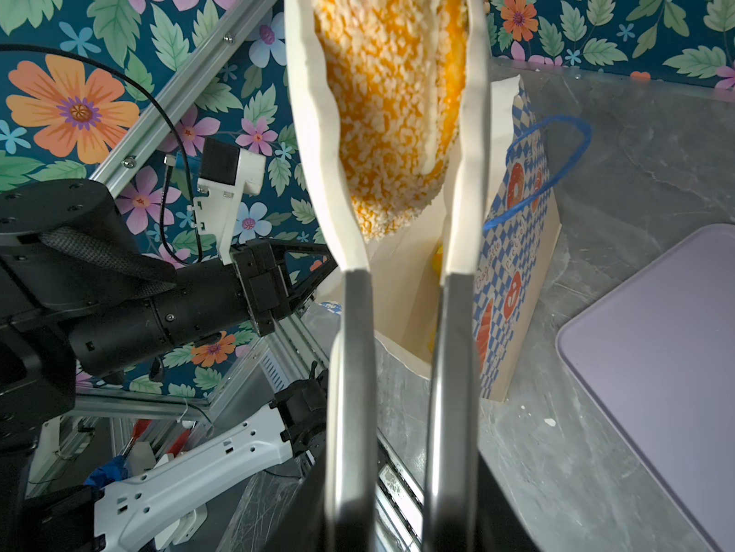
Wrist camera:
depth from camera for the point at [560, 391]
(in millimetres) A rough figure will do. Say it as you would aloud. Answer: Four hundred one millimetres
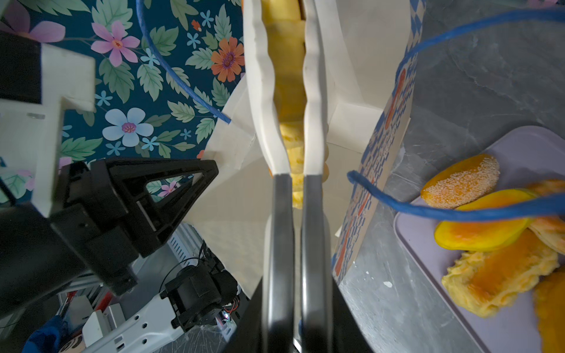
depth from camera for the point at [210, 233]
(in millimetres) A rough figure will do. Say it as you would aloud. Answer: One hundred ninety-seven millimetres
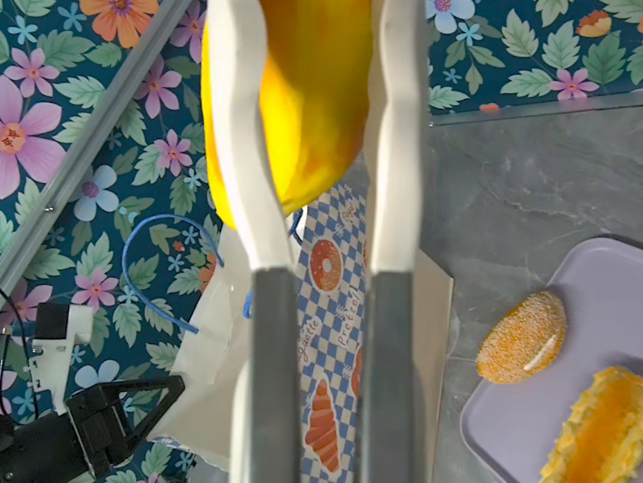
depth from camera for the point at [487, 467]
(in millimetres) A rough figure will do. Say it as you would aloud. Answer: Four hundred seventy-nine millimetres
